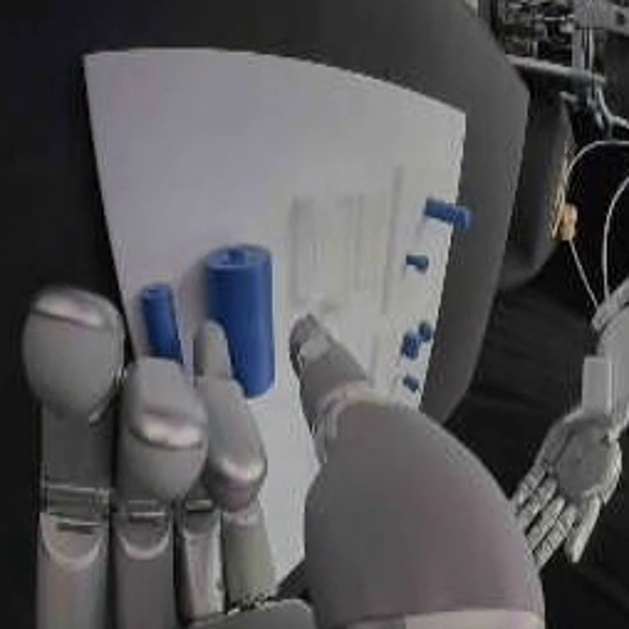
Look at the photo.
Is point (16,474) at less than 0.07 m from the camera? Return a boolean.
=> false
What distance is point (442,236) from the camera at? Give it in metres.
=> around 0.379 m
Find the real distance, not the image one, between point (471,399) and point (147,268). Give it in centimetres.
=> around 139.0 cm
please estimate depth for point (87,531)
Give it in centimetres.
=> around 6.1 cm
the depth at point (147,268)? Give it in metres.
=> around 0.142 m
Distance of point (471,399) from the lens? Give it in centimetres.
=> around 129.0 cm
